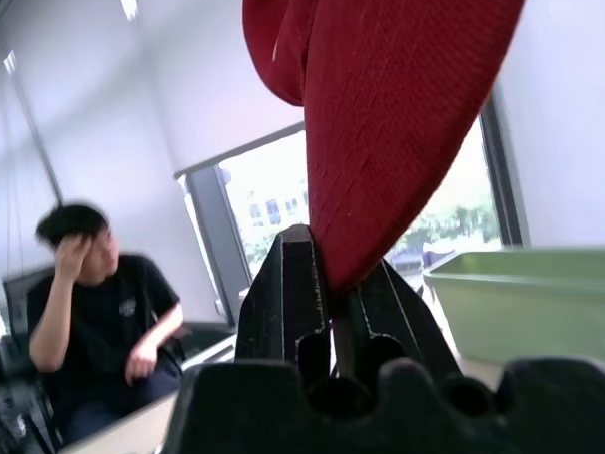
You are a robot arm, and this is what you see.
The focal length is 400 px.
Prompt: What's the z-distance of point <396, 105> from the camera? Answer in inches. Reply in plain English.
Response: In camera coordinates, point <396, 105> has a depth of 3.1 inches.

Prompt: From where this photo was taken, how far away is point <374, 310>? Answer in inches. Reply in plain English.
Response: Point <374, 310> is at a depth of 2.7 inches.

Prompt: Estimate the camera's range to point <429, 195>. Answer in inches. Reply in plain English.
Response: The range from the camera to point <429, 195> is 2.9 inches.

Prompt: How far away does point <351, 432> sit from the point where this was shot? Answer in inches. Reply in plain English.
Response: The estimated depth of point <351, 432> from the camera is 2.0 inches.

